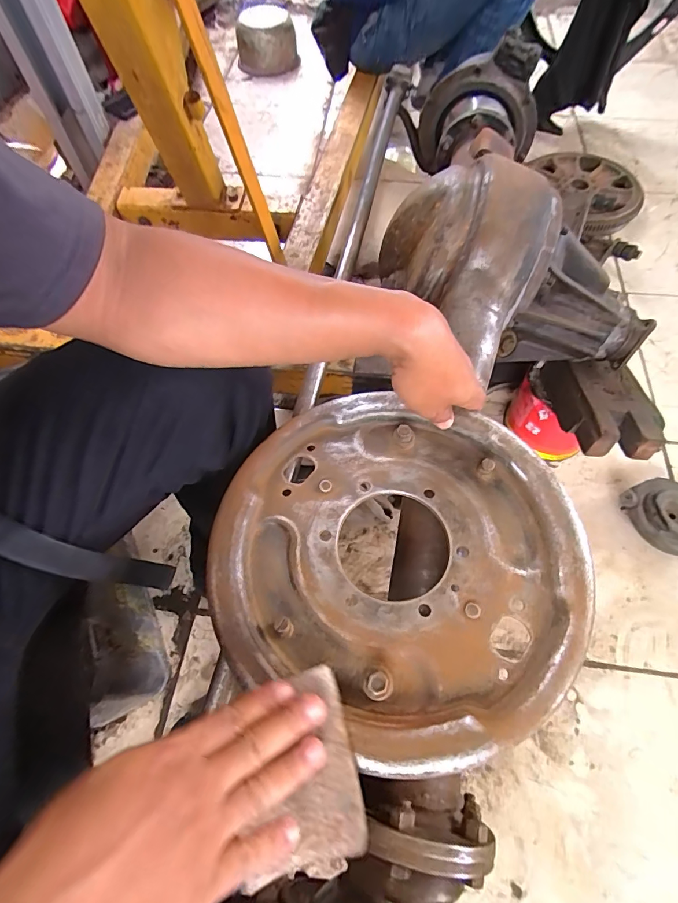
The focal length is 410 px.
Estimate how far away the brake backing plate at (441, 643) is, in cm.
34.2
